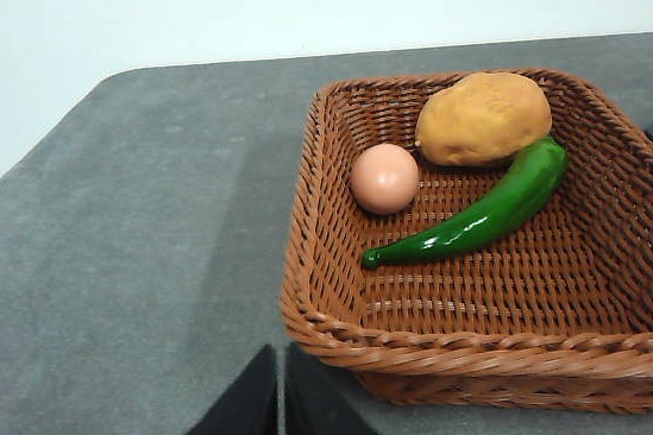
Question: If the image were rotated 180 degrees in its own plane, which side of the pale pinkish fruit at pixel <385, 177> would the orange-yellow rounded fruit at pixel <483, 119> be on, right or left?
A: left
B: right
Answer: A

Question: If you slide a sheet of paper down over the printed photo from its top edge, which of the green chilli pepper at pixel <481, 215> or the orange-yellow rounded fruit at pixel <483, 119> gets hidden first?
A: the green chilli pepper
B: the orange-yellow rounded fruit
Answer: B

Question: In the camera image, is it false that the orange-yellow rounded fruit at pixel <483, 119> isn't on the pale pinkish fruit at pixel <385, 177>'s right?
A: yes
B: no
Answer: A

